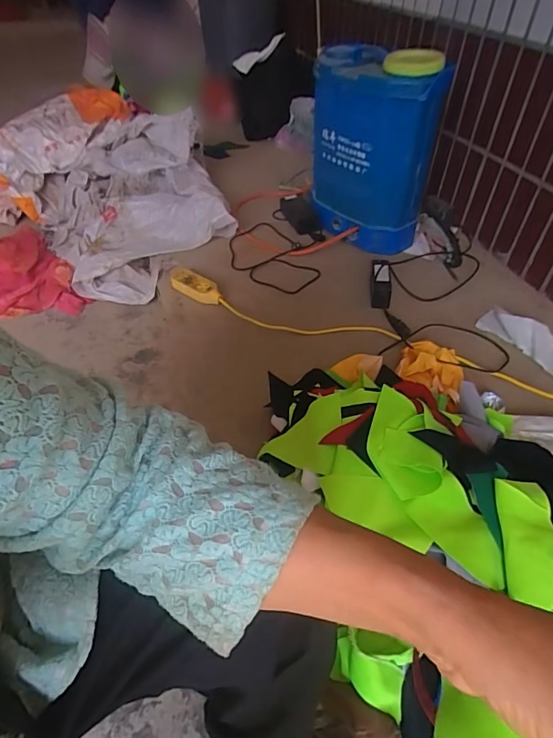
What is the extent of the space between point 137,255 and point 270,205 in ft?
1.38

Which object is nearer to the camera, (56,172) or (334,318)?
(334,318)

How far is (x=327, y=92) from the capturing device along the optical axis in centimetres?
104.1

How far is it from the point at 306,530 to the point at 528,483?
0.52 meters

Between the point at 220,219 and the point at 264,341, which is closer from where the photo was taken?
the point at 264,341

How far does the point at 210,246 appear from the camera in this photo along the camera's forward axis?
48.29 inches

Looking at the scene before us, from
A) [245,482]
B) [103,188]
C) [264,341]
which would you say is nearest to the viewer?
[245,482]

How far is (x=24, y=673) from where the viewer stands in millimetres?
279

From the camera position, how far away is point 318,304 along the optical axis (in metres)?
1.08

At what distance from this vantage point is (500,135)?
3.416 ft

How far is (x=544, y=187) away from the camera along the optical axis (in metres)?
0.98

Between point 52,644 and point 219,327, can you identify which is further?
point 219,327

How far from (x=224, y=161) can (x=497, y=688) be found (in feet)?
5.40

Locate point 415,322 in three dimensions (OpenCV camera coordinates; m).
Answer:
(0.332, -0.111, 1.046)

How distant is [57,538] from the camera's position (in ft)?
0.78

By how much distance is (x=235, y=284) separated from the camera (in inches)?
44.79

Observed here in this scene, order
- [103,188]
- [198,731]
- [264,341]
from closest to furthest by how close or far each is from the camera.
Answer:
1. [198,731]
2. [264,341]
3. [103,188]

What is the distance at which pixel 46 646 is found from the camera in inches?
12.00

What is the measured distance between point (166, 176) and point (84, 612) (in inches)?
51.84

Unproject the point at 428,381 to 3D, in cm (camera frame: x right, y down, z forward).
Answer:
(30.3, 2.4, 86.9)

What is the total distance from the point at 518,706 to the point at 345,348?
84.9 centimetres

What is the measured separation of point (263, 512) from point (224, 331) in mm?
838

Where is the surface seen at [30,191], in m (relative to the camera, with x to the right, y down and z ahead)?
(-0.826, -0.596, 1.465)
